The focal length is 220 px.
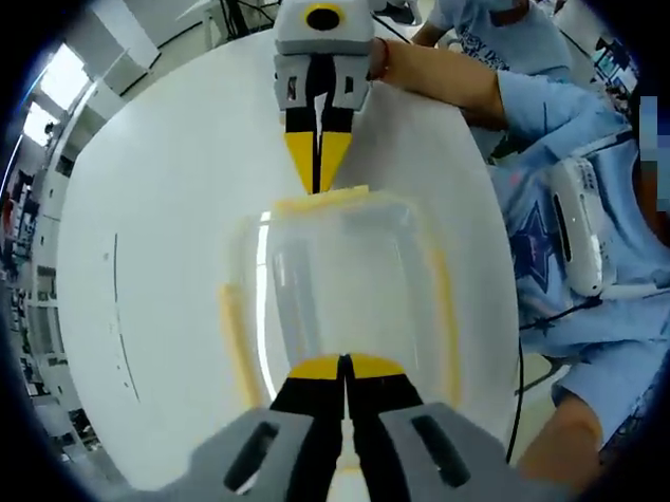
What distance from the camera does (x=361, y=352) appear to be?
19.4cm

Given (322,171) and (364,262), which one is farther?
(364,262)

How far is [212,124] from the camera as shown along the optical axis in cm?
25.5

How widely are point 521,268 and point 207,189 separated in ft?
1.410

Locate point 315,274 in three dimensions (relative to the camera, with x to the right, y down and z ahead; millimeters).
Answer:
(-19, 22, 210)

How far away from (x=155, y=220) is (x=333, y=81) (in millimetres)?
286

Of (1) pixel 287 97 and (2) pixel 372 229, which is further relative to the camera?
(2) pixel 372 229

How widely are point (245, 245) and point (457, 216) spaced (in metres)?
0.223

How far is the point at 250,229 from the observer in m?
0.222

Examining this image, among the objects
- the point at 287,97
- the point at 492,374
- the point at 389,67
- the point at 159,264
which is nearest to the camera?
the point at 287,97

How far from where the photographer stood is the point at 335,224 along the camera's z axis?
0.707ft

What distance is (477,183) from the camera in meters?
0.210

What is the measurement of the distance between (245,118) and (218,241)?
172 mm

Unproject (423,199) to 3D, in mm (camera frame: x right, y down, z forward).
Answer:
(90, -53, 212)

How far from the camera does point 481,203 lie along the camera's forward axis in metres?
0.206

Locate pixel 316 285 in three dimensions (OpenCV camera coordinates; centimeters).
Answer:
(-1.7, 3.3, 20.8)

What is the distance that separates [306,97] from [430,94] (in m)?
0.199

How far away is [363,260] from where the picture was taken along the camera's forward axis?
0.208 meters

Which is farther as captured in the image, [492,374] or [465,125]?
[465,125]

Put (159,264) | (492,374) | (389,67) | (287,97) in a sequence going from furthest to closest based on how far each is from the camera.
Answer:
(159,264)
(389,67)
(492,374)
(287,97)

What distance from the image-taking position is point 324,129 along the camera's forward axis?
0.144 m

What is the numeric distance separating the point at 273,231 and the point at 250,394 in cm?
18.0

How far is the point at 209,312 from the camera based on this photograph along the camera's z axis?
212 millimetres
